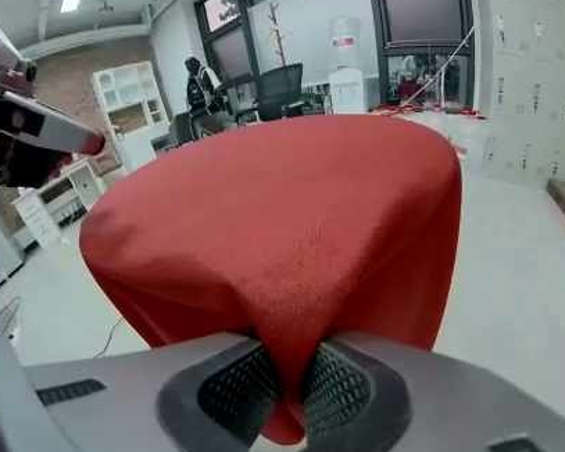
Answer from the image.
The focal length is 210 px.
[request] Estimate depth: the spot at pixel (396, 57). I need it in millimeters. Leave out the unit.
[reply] 1573
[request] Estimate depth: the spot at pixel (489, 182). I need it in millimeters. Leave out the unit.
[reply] 1135
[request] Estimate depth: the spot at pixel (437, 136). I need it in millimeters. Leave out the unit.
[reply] 179
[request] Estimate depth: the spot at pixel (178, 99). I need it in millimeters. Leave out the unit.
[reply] 3137
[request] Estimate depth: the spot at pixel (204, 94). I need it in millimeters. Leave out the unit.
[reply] 2111
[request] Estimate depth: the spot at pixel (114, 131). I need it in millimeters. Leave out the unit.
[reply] 2598
